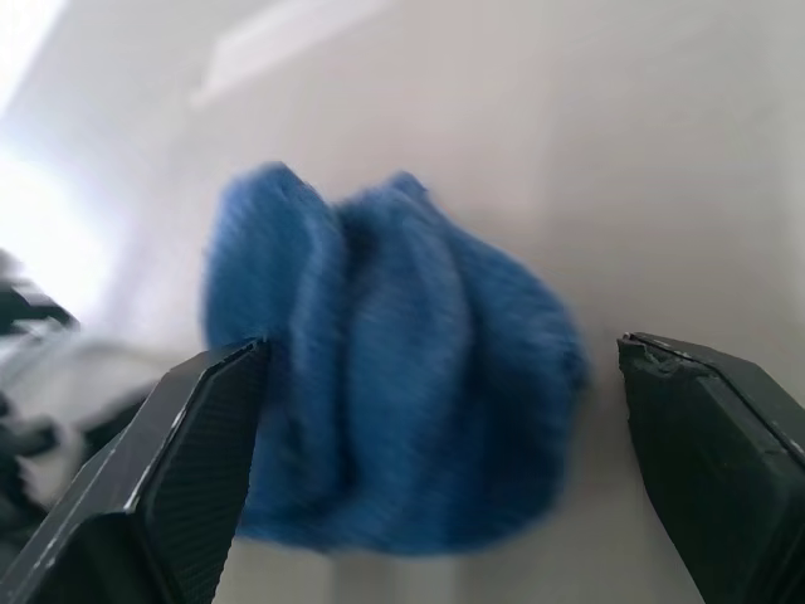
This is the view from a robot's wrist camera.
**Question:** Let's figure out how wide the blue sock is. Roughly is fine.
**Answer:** about 58 millimetres

